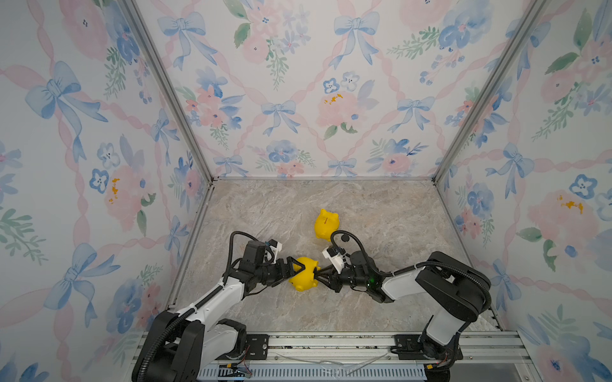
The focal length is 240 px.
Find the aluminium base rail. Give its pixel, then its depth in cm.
(319, 352), 75.2 cm
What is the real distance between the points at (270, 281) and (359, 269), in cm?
28.3
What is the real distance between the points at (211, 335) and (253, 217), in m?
0.569
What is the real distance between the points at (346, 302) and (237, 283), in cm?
42.5
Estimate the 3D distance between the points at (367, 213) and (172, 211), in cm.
82.0
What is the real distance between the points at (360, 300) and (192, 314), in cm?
58.3
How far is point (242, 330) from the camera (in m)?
0.675
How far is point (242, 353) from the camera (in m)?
0.732
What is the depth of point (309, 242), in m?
1.000
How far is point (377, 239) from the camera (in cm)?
101.2
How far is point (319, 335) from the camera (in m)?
0.795
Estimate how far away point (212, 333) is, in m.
0.582
